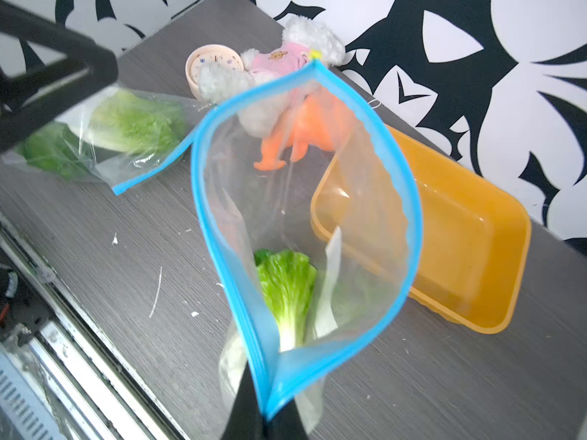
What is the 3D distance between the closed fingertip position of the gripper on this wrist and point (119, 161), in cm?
39.0

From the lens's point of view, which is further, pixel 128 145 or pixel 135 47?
pixel 135 47

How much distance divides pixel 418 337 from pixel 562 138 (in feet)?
1.292

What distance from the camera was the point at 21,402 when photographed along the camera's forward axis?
317 mm

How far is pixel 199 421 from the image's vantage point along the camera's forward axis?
351 millimetres

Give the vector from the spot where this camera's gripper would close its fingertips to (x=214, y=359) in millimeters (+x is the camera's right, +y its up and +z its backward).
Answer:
(-118, -156, -285)

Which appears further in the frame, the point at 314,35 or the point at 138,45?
the point at 138,45

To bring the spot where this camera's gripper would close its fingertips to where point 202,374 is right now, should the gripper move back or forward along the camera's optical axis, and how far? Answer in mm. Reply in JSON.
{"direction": "forward", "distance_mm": 276}

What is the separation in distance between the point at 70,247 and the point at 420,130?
2.423ft

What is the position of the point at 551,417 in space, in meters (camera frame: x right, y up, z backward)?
(0.406, -0.292, -0.430)

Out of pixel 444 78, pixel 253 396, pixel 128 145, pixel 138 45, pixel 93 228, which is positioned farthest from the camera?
pixel 138 45

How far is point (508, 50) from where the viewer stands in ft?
1.391

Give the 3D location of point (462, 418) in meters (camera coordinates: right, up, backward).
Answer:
(0.260, -0.288, -0.407)

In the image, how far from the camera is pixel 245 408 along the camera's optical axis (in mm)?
64

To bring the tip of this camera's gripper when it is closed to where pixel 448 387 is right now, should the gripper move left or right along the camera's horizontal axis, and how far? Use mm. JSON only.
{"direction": "right", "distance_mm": 255}

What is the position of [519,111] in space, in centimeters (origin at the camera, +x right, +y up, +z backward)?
(38.8, 17.5, -46.9)

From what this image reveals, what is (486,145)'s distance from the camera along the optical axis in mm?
532

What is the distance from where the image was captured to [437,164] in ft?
1.595

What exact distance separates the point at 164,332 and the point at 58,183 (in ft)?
1.091

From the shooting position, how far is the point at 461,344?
44.4 cm

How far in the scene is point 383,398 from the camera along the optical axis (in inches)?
15.70

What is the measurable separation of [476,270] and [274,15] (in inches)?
27.12

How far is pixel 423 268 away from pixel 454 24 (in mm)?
387

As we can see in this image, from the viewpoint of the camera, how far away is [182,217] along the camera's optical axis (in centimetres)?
43.8

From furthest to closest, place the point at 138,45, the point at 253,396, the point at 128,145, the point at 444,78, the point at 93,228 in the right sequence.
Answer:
1. the point at 138,45
2. the point at 444,78
3. the point at 93,228
4. the point at 128,145
5. the point at 253,396

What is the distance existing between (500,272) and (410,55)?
404 mm

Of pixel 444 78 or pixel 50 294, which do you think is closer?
pixel 50 294
